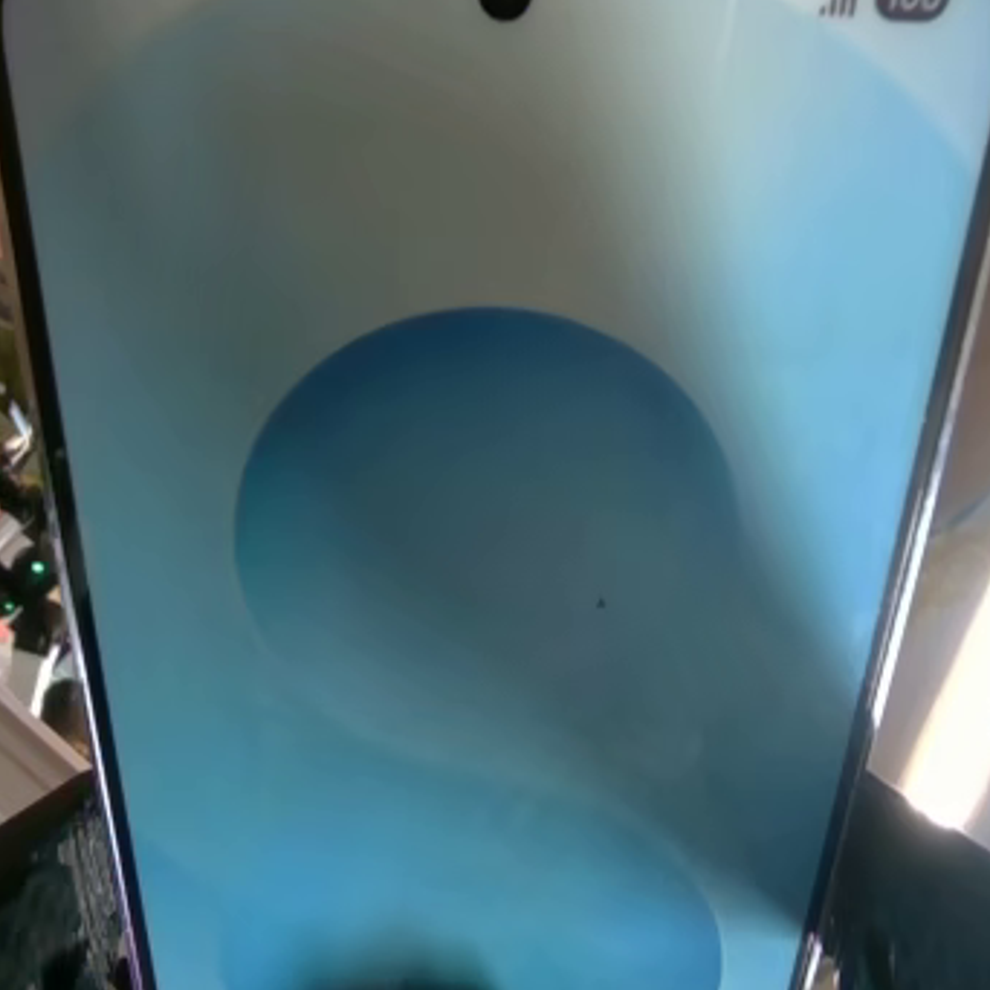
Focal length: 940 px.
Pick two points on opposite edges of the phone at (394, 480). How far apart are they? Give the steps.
Physical size ≈ 7.4 cm
Endpoints: (50, 480), (933, 480)
Size in the image = 933 - 50 = 883 px
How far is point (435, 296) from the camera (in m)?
0.07
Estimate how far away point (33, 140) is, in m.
0.07
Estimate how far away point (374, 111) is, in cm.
6.8
